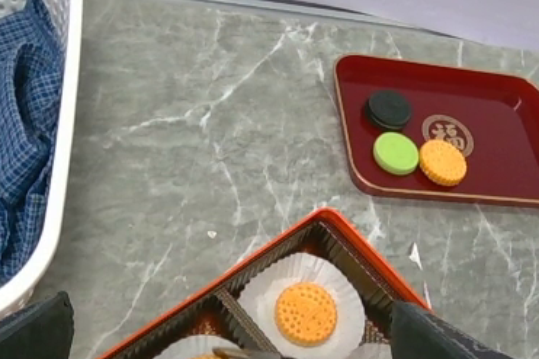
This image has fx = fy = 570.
Tell me if the fingertips are on the left or right side of the orange cookie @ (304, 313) as seen in the image. Answer: left
In image coordinates, is the blue checked cloth @ (10, 58) located right or left of the orange cookie? Answer: left
If the blue checked cloth @ (10, 58) were slid to the orange cookie, which way would it move in the image, down or up? Answer: down
